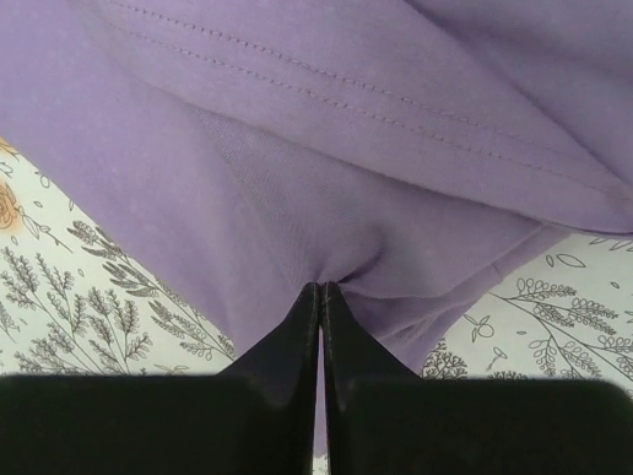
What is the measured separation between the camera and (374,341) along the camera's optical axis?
3.82 inches

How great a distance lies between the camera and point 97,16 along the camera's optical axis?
13.7cm

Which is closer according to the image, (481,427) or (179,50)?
(481,427)

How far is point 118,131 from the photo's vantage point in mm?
179

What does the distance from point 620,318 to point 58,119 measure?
21.5 centimetres

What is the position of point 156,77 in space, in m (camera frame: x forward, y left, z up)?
(0.138, 0.046, 0.046)

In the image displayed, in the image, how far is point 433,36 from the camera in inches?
4.60

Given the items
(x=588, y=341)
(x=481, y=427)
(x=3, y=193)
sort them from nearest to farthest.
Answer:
(x=481, y=427)
(x=588, y=341)
(x=3, y=193)

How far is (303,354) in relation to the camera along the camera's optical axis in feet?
0.295

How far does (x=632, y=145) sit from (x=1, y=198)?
24.8 cm

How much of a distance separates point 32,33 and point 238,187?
0.319 feet

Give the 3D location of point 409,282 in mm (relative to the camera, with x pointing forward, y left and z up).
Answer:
(148, -29, -14)

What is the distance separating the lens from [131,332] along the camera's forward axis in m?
0.235

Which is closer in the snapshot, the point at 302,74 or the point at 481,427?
the point at 481,427

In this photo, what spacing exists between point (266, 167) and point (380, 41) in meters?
0.050

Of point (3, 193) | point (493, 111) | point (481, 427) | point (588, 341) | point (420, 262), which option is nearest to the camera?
point (481, 427)

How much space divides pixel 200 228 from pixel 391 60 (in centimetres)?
9.6

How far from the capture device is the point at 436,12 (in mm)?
118

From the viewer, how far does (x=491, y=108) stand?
12.0 centimetres

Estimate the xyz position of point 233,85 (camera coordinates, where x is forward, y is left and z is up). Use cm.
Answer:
(13.0, 2.2, 4.1)

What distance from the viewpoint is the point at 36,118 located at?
0.614 ft

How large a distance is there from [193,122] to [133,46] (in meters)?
0.034
